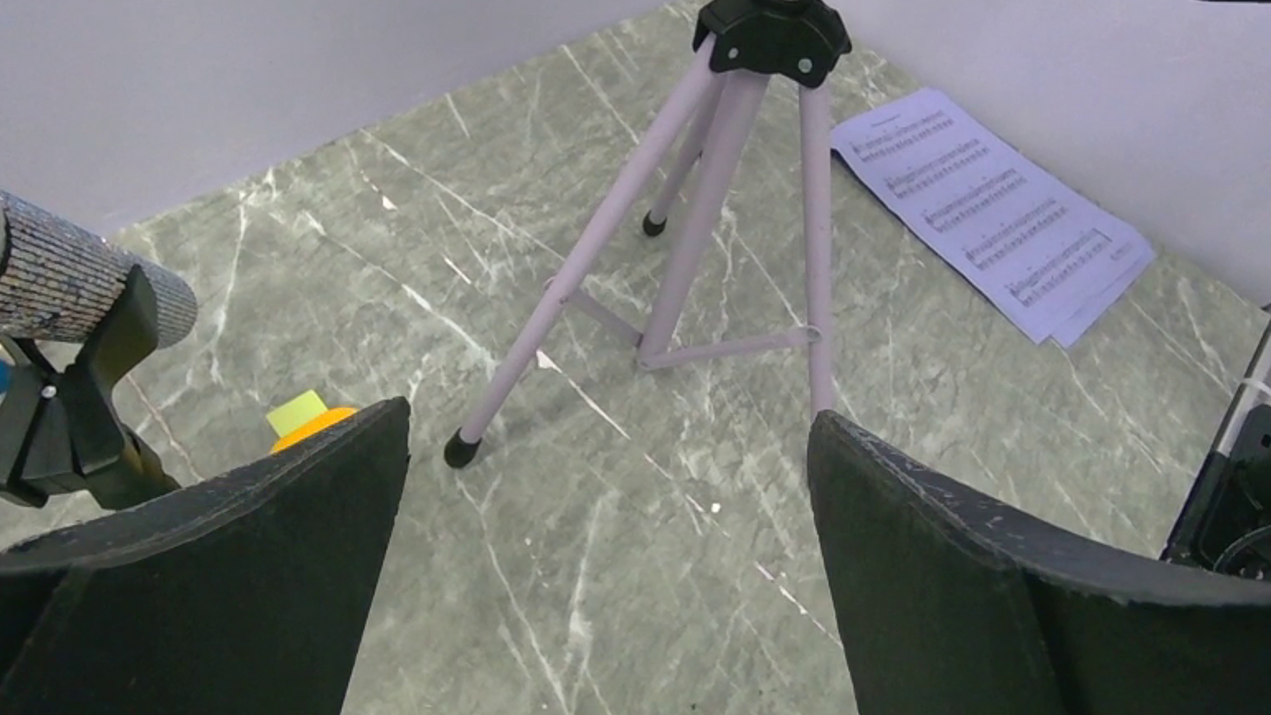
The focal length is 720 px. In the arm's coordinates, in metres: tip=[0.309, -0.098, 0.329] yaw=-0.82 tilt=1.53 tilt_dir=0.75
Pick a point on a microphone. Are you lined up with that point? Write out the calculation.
Microphone: at (32, 274)
Spot straight below the gripper: (541, 701)
Offset right in the image ≈ -0.149 m
Offset up in the image ≈ 0.046 m
Image right, in the arm's axes = (cos(yaw), sin(yaw)) = (cos(-0.82), sin(-0.82)) = (0.682, -0.731)
Image up, in the arm's axes = (-sin(yaw), cos(yaw)) = (0.731, 0.682)
Move = offset right * image right + offset up * image up = -0.149 * (0.682, -0.731) + 0.046 * (0.731, 0.682) = (-0.068, 0.140) m
Goal = tip + move = (0.309, -0.098) + (-0.068, 0.140) = (0.241, 0.042) m
Length of the move = sqrt((-0.068)^2 + 0.140^2) = 0.156 m
Lined up (within 0.02 m)? 0.156 >= 0.02, so no
